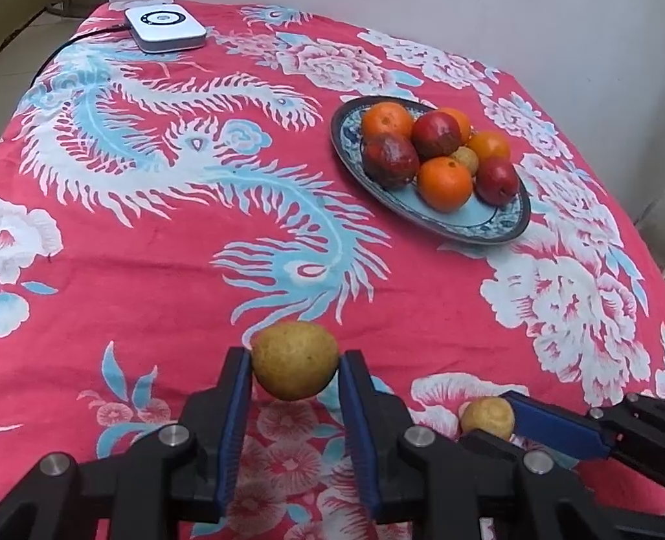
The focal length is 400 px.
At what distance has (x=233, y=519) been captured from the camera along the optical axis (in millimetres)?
113

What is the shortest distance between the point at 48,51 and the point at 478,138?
5.869 ft

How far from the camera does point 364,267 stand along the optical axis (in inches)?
7.66

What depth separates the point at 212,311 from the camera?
6.21 inches

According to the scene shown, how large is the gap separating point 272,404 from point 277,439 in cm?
1.4

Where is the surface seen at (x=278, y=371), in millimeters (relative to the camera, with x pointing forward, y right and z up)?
(111, -15, -29)

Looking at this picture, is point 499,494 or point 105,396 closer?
point 499,494

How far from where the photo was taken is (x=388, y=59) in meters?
0.381

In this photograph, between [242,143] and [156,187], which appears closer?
[156,187]

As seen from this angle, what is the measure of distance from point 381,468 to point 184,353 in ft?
0.317

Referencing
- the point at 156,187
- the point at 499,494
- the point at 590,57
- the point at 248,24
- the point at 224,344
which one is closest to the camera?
the point at 499,494

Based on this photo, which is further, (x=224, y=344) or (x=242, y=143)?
(x=242, y=143)

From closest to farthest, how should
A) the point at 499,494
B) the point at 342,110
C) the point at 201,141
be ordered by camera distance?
1. the point at 499,494
2. the point at 201,141
3. the point at 342,110

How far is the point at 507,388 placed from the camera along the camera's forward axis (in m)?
0.177

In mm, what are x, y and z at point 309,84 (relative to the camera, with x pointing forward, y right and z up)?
(292, -16, 148)

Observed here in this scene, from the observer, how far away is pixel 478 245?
0.231 meters

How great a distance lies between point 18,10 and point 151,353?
2087 millimetres

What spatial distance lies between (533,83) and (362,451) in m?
0.635

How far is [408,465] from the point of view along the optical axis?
76mm

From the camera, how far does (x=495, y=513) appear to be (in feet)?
0.226

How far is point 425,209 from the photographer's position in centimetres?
23.0

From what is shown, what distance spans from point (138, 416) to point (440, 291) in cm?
15.3

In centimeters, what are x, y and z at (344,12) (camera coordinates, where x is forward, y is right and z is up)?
(40.0, 2.1, 30.5)
